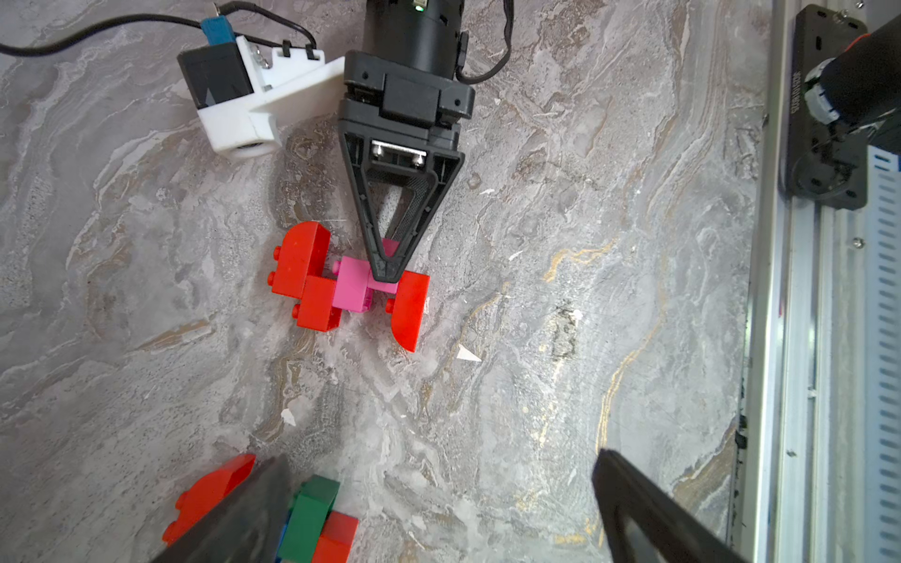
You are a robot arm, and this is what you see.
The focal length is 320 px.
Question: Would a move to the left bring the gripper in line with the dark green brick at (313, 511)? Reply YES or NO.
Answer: YES

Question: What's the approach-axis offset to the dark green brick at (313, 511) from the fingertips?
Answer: about 4.5 centimeters

